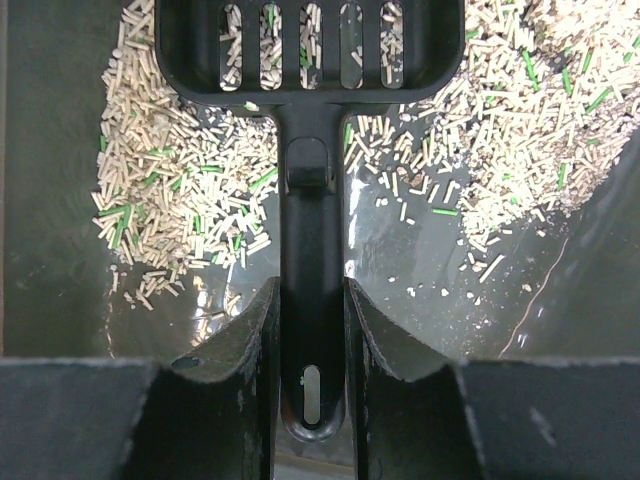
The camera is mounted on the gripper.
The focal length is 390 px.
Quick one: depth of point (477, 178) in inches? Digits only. 7.2
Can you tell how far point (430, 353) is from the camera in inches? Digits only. 3.2
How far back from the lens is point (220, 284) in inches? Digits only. 7.7
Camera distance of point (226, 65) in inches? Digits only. 6.5
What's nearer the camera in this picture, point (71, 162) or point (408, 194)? point (71, 162)
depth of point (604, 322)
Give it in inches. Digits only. 6.7
